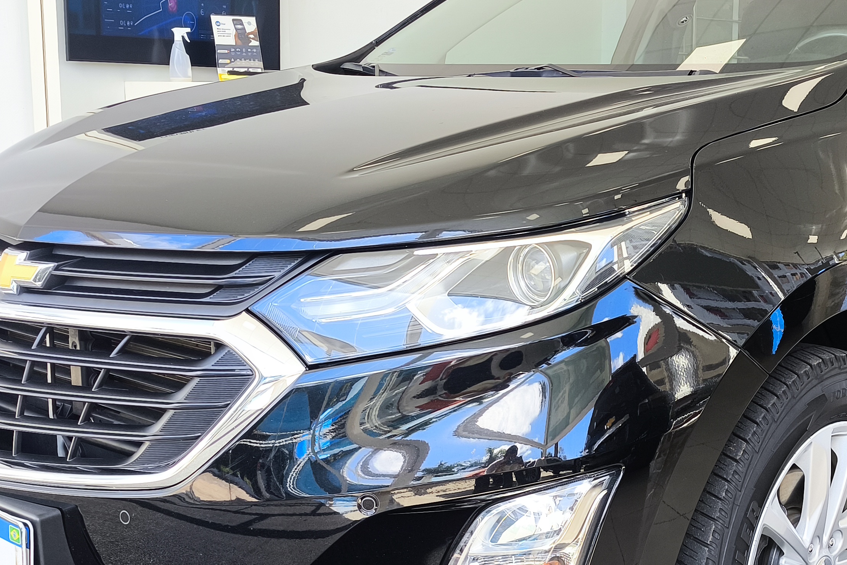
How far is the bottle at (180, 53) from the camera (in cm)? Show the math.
Endpoints: (177, 27), (180, 78)
Physical size ~ 22.7 cm
Apparent size = sqrt((180 - 177)**2 + (78 - 27)**2) = 51 px
Focal length ~ 1270 px
Distance = focal length * physical size / apparent size = 1270 * 22.7 / 51 = 565.3 cm
